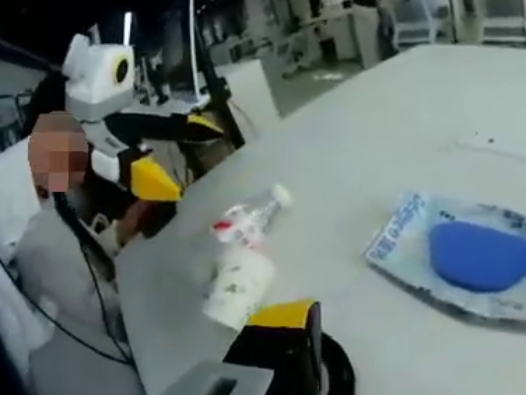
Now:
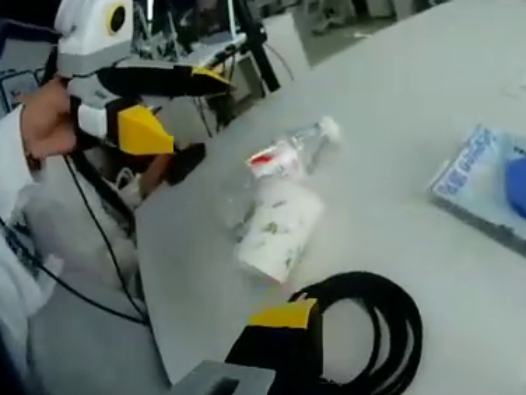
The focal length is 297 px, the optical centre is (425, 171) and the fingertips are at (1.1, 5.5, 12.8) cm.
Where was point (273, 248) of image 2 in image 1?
[233, 306]
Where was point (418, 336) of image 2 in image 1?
[352, 383]
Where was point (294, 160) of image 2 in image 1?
[250, 225]
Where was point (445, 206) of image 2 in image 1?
[377, 269]
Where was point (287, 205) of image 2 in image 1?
[243, 269]
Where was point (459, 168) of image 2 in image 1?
[388, 235]
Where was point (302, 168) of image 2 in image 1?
[259, 230]
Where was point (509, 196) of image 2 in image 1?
[433, 260]
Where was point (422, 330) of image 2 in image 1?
[354, 379]
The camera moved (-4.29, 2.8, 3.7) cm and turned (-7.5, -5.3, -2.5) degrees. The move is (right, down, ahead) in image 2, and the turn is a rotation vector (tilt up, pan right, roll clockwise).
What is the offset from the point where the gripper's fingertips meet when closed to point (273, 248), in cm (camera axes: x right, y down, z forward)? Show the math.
Same point in image 1: (233, 306)
Lens distortion: too large to triangulate
Depth ≈ 20.6 cm
Right of the camera ≈ -12.0 cm
Down from the camera ≈ 6.1 cm
Offset = (right, down, depth) - fingertips = (-12.0, 6.1, 20.6) - (1.1, 5.5, 12.8) = (-13.1, 0.6, 7.8) cm
Would the fingertips close on that exact spot? no
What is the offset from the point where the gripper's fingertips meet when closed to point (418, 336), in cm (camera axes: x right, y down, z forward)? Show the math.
Same point in image 1: (352, 383)
Lens distortion: too large to triangulate
Depth ≈ 17.5 cm
Right of the camera ≈ -0.4 cm
Down from the camera ≈ 11.0 cm
Offset = (right, down, depth) - fingertips = (-0.4, 11.0, 17.5) - (1.1, 5.5, 12.8) = (-1.5, 5.5, 4.7) cm
Would the fingertips close on that exact spot? no
